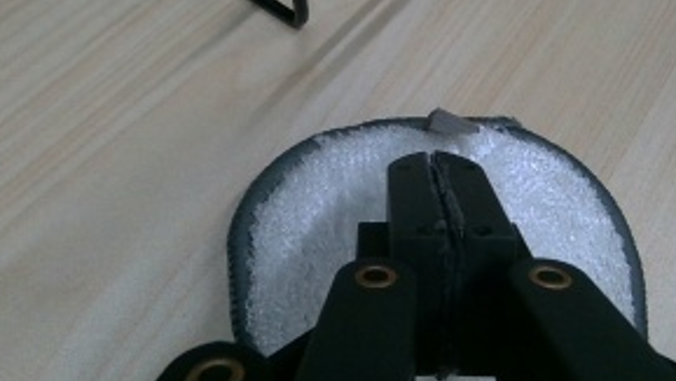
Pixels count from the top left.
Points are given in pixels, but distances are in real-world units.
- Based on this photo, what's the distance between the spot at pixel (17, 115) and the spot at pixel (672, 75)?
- 19.5 centimeters
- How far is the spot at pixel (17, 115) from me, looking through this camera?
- 14.5 centimeters
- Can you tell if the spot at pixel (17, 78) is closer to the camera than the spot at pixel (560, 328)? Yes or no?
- No
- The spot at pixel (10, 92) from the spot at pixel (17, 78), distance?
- 0.5 centimeters
